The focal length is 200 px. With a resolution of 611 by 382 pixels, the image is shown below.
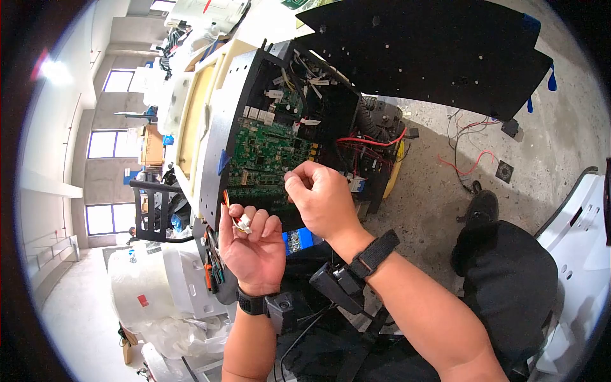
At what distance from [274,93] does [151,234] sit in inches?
33.42

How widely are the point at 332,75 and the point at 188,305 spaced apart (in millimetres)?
1139

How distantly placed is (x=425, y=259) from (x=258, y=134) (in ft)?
2.159

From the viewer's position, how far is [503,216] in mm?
424

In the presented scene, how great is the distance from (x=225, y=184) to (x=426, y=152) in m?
0.635

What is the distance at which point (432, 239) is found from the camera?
1.978 feet

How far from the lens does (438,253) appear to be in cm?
58.5

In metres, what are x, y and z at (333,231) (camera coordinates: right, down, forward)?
(0.015, 0.033, 0.215)

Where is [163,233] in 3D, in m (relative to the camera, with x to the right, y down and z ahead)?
(-0.723, 0.151, 0.686)

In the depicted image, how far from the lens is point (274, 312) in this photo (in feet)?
0.659

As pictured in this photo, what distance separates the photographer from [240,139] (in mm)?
271

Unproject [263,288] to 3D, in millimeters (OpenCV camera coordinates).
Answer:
(-73, 114, 231)

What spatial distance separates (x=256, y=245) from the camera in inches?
9.95

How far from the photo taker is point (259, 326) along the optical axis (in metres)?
0.233

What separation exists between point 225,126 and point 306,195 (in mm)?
144

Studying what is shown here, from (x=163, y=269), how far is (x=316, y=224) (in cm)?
101.1

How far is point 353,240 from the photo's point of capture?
0.206 meters

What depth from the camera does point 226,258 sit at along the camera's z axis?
0.216 meters
